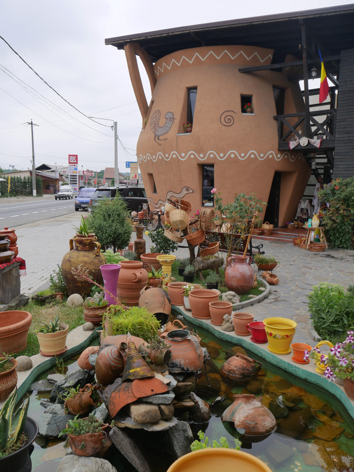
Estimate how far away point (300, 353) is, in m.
3.618
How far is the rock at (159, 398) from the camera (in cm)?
257.0
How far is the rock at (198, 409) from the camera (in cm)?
290.3
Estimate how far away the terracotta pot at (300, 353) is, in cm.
368.5
